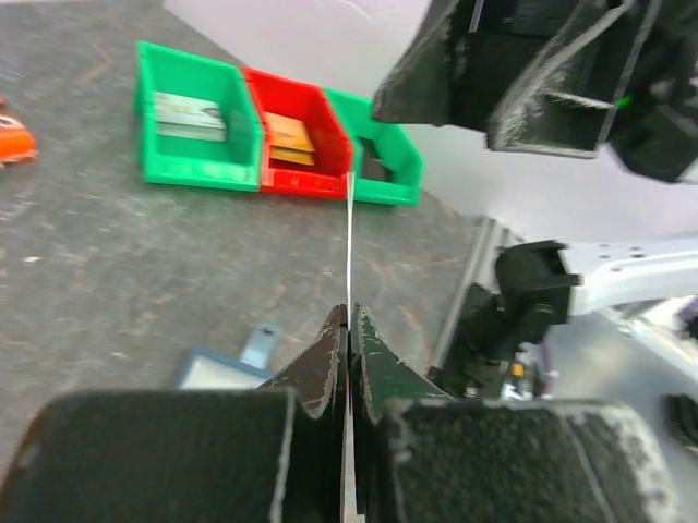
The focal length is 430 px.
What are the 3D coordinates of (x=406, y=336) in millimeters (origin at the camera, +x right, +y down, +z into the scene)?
(57, 83, 486)

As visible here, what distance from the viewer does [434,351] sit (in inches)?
19.30

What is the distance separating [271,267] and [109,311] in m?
0.162

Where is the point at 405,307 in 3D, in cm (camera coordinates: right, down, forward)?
(6.0, 5.4, 51.5)

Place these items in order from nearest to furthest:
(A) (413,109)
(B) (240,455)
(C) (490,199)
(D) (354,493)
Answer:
(B) (240,455), (D) (354,493), (A) (413,109), (C) (490,199)

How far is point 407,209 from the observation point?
0.661 metres

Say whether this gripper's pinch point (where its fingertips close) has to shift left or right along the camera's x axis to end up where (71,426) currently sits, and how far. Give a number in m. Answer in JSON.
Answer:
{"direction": "left", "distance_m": 0.020}

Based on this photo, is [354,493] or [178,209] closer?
[354,493]

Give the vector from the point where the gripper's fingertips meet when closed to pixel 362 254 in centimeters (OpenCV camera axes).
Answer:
(1.1, -3.0, 39.5)

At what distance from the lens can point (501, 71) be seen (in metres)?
0.226

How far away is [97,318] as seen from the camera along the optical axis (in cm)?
34.4

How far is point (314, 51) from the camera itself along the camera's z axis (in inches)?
28.38

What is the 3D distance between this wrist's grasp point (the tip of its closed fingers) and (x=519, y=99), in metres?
0.103

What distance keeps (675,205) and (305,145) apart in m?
0.566

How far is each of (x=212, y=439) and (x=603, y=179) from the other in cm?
76.2

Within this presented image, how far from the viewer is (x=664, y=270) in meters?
0.398

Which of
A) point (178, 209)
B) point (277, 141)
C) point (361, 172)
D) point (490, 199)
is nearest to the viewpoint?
point (178, 209)

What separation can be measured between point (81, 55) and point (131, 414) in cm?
68.2

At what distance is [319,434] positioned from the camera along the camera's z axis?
0.045 meters

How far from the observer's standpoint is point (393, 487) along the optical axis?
3.0 centimetres

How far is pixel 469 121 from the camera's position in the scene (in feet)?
0.795

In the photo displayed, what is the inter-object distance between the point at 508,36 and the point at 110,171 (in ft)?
1.341

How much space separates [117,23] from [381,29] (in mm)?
400

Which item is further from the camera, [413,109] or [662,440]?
[662,440]

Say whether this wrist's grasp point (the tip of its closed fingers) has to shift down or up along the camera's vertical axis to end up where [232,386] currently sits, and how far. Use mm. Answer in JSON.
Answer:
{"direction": "down", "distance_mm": 77}

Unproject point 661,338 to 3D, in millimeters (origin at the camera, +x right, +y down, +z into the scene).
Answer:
(544, 135, 752)

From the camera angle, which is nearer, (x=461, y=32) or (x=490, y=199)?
(x=461, y=32)
